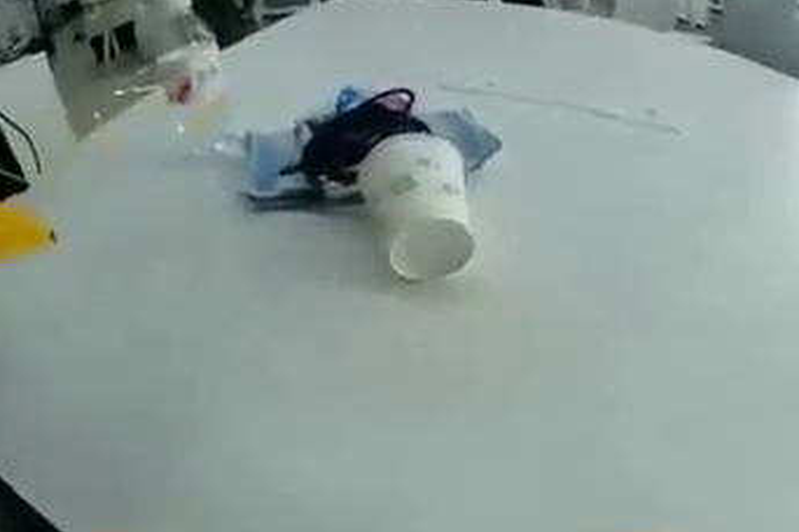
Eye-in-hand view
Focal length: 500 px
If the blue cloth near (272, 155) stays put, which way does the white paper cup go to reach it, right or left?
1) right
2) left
2)
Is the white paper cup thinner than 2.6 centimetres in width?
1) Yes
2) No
2)
